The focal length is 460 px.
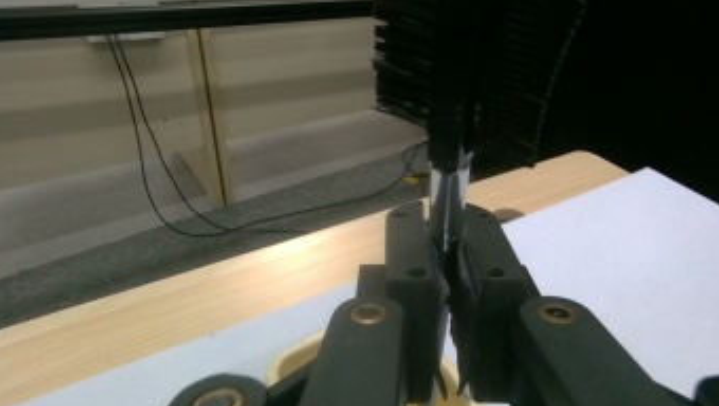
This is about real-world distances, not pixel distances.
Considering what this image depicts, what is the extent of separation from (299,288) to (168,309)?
0.112 meters

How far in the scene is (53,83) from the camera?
1.139m

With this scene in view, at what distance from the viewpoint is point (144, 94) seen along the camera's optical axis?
1.263m

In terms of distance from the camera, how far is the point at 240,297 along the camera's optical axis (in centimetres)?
42.0

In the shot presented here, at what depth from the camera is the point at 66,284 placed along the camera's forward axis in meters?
1.307

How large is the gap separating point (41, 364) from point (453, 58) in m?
0.410

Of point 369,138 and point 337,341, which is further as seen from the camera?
point 369,138

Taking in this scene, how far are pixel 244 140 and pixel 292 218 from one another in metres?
0.303

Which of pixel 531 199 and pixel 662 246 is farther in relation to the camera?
pixel 531 199

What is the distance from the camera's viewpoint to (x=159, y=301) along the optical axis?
16.32 inches

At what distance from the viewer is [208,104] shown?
4.527 feet

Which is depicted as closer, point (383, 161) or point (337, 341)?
point (337, 341)

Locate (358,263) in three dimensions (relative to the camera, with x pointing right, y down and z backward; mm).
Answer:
(0, 60, -461)

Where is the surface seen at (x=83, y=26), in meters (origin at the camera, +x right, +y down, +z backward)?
(-0.459, -0.295, -0.805)

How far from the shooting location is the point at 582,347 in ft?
0.199

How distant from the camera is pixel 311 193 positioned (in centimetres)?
170.7

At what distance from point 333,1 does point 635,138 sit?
0.829m

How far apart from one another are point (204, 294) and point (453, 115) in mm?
392

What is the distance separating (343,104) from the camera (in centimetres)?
165.0

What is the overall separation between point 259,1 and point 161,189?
0.733 m

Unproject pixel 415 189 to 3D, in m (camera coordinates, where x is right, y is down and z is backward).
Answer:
(0.221, -0.053, -1.788)

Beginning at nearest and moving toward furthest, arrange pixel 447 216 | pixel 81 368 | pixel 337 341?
1. pixel 337 341
2. pixel 447 216
3. pixel 81 368

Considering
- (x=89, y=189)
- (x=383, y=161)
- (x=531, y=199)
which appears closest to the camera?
(x=531, y=199)
